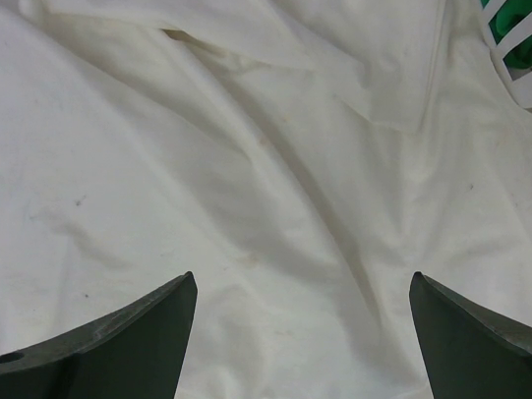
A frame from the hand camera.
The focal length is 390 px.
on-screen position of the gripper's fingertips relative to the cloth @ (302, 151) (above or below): below
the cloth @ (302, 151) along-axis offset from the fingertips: 142 mm
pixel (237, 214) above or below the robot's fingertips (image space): above
